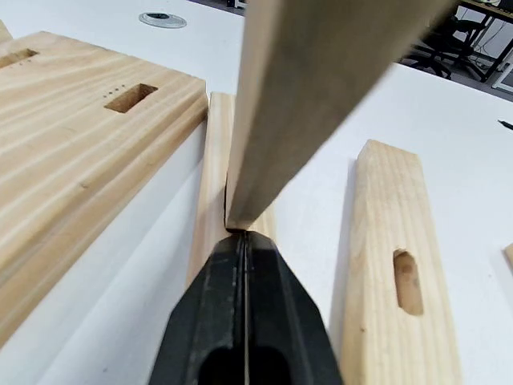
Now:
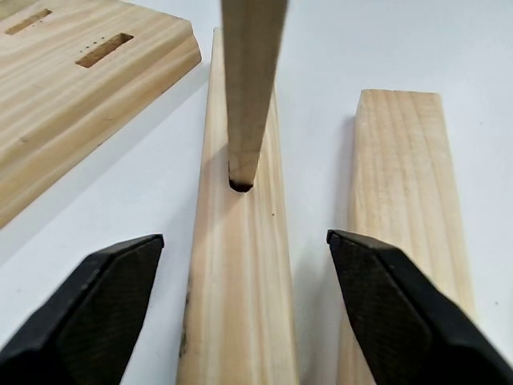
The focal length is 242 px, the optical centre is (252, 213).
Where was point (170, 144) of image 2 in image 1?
[196, 183]
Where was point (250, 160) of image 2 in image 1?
moved
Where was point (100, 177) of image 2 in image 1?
[130, 221]
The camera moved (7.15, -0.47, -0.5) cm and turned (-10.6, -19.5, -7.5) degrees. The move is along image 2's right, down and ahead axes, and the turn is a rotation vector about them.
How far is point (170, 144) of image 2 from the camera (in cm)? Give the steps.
Match in image 1: (196, 183)
Lens distortion: small
Corrected for the turn = (196, 183) rotated by (10.6, 19.5, 7.5) degrees = (286, 135)
Disparity in x = 286 - 170 = 116 px
Pixels from centre = 286 - 252 = 34 px
Depth = (focal length * move right - pixels from centre * move ahead) / disparity = (242 * 7.15 - 34 * (-0.5)) / 116 = (1730.3 - (-17)) / 116 = 1747.3 / 116 = 15.1 cm
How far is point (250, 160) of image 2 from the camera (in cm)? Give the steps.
Match in image 1: it moved, so can't triangulate
Depth by eye: about 8.7 cm
